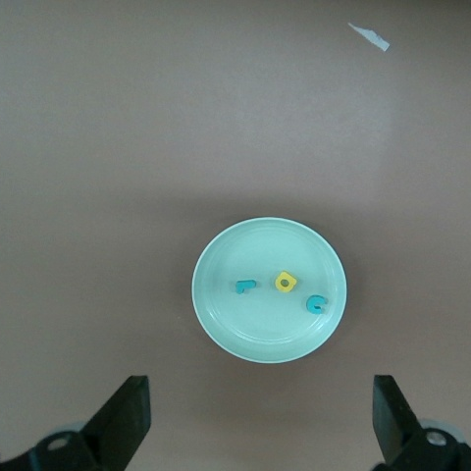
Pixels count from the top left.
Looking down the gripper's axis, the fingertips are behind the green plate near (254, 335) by 350 millimeters.
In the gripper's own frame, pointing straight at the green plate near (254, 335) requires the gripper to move down.
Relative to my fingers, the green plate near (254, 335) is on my left.
